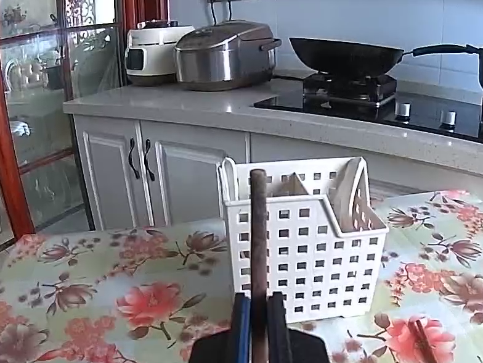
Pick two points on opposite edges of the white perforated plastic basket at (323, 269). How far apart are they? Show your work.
Real span: about 16.0 cm
Edge pixels: (299, 160), (315, 318)
Span in the image = sqrt((315 - 299)^2 + (318 - 160)^2) = 159 px
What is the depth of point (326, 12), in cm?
118.5
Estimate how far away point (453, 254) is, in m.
0.481
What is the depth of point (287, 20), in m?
1.271
